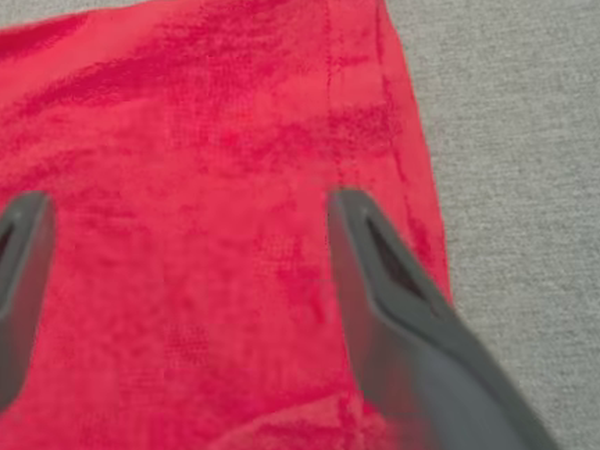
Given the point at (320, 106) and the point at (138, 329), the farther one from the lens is the point at (320, 106).
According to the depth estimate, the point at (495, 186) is 218 millimetres from the camera.
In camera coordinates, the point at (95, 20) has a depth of 249 millimetres.
